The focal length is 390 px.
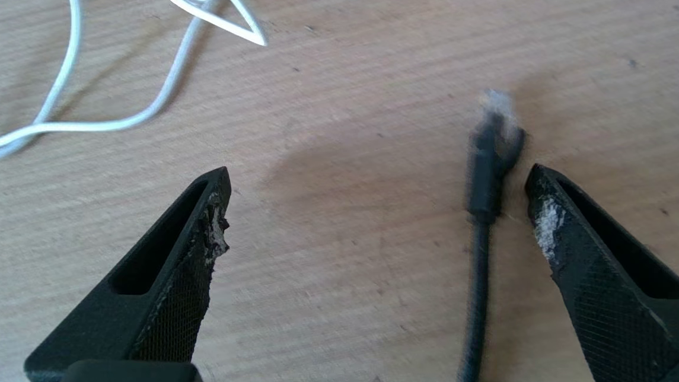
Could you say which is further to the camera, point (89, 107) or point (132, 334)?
point (89, 107)

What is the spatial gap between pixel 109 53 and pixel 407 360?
16.6cm

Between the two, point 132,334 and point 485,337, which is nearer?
point 132,334

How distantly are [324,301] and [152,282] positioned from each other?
6.2cm

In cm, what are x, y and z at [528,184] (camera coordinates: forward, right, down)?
(12.5, 6.2, -0.2)

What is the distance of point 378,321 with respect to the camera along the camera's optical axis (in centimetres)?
12.6

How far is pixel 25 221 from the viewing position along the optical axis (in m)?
0.14

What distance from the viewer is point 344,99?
0.14 m

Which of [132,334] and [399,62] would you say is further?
[399,62]

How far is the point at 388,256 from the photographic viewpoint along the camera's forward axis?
5.11 inches

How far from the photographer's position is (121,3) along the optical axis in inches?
6.48

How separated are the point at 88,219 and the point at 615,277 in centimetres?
16.3

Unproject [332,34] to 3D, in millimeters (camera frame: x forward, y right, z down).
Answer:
(148, -3, -60)

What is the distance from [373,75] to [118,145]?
0.334ft

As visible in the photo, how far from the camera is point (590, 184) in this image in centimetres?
12.7

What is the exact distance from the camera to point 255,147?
143mm

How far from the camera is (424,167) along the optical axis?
13.5 centimetres
